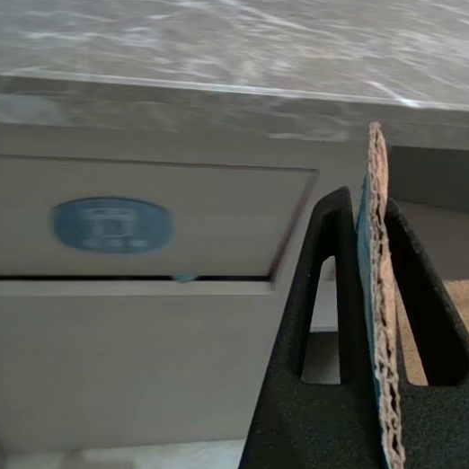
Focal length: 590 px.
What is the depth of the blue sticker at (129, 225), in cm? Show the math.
Actual size ≈ 9.7 cm
Edge pixels: (53, 225), (172, 225)
Size in pixels = 172 - 53 = 119 px
Depth = focal length · actual size / size in pixels = 590 · 9.7 / 119 = 48.1 cm
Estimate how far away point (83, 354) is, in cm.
68.3
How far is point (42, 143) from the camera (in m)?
0.395
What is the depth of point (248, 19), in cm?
37.7
